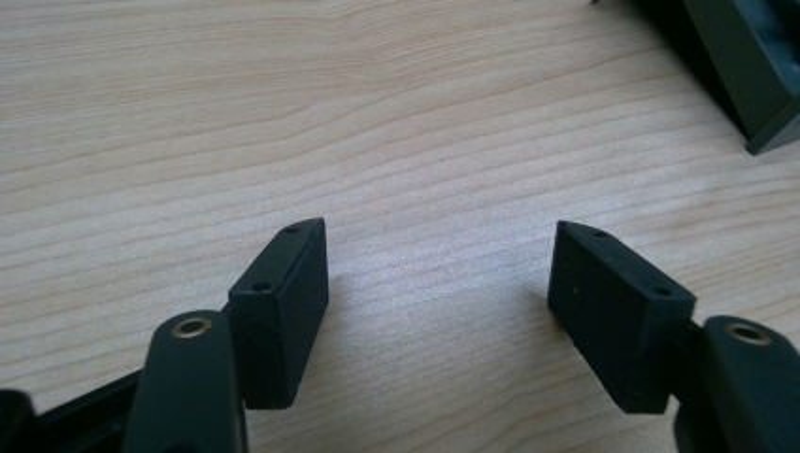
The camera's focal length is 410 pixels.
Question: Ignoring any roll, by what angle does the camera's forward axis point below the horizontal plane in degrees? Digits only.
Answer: 62

